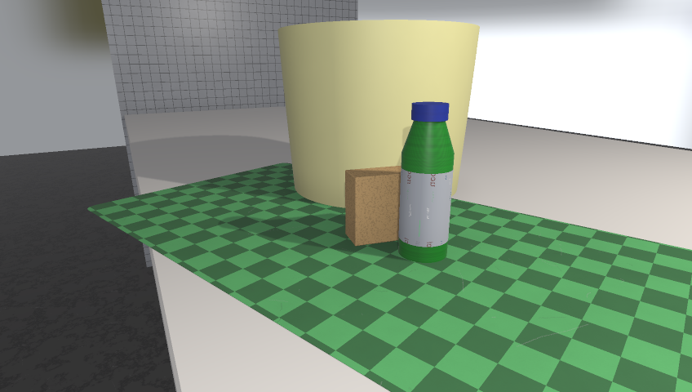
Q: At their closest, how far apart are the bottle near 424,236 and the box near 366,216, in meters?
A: Roughly 0.008 metres.
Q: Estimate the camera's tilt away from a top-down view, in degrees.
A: Roughly 72°.
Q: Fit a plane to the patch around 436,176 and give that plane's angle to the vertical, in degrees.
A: Roughly 1°.
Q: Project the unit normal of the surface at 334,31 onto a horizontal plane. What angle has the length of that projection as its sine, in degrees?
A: Roughly 87°.
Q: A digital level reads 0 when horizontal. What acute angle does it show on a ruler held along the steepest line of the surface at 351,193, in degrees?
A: Roughly 90°.
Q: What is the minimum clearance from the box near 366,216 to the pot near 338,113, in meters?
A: Roughly 0.049 metres.
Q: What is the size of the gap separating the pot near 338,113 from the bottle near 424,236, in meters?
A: Roughly 0.089 metres.
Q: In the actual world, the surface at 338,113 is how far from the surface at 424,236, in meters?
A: Roughly 0.181 metres.
